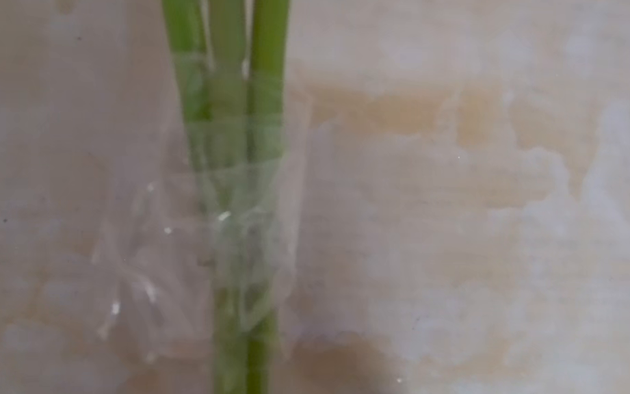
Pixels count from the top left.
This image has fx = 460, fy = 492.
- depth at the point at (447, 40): 10 cm
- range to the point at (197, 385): 9 cm
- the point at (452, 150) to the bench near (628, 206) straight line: 4 cm
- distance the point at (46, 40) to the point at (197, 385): 7 cm
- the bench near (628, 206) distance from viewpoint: 10 cm
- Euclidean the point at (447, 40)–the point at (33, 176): 8 cm
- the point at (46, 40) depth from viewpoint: 9 cm
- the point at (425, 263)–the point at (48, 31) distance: 8 cm
